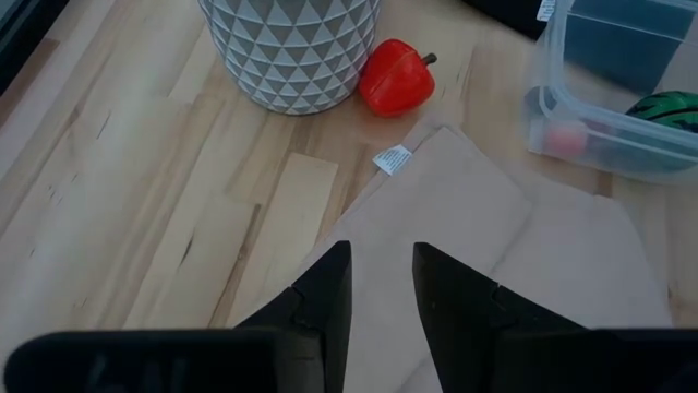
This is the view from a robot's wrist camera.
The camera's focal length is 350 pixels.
Quick one: point (227, 320) nearer the lens than point (356, 171)? -> Yes.
Quick one: point (191, 30) nearer the lens than point (395, 233)? -> No.
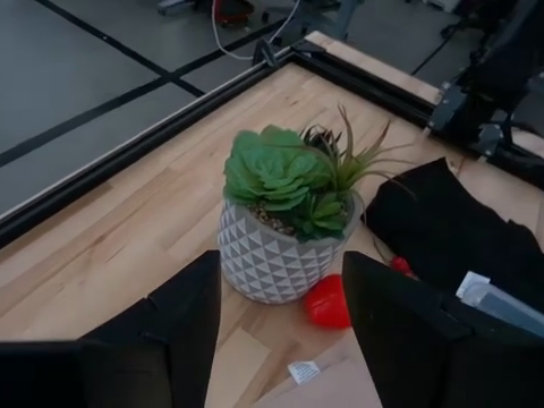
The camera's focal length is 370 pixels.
Quick one: point (232, 64) nearer the lens than point (304, 198)? -> No.
Quick one: point (499, 68) nearer the lens than point (342, 371)? -> No.
